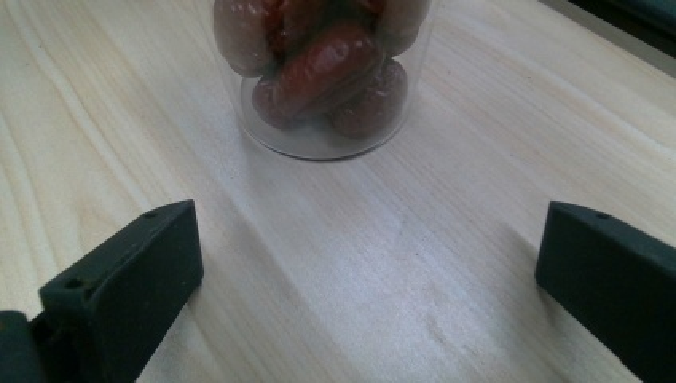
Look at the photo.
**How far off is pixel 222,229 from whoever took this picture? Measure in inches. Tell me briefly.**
The range from the camera to pixel 222,229 is 4.0 inches.

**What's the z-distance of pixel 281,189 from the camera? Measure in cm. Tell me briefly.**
From the viewpoint of this photo, pixel 281,189 is 10.9 centimetres away.

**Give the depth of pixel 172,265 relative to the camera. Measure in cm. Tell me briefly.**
Seen from the camera, pixel 172,265 lies at a depth of 7.0 centimetres.

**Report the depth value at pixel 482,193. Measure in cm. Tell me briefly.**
The estimated depth of pixel 482,193 from the camera is 10.8 centimetres.

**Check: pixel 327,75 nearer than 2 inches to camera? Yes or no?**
no

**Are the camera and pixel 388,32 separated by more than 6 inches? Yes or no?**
no

